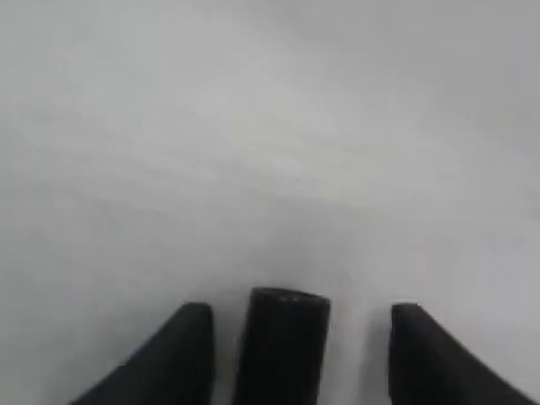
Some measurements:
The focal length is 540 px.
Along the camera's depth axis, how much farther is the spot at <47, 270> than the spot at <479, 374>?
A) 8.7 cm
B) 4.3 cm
B)
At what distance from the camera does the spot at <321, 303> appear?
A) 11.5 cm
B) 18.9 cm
A)
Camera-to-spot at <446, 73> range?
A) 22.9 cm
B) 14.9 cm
B)
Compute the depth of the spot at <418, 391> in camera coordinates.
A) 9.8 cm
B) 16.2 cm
A)
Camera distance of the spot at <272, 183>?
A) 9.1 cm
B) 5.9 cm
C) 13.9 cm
C)
